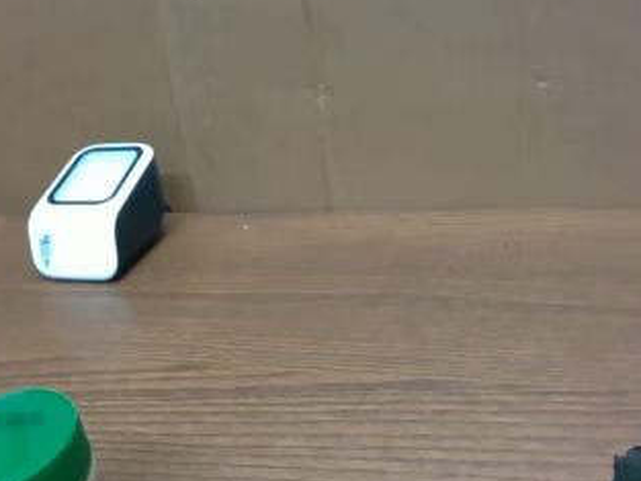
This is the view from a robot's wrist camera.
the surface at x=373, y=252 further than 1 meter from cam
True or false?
false

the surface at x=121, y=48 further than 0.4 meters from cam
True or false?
true

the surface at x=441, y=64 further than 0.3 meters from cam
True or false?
true

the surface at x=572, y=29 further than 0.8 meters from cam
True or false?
false

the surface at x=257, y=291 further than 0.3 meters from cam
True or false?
true

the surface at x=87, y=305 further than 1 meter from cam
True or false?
false

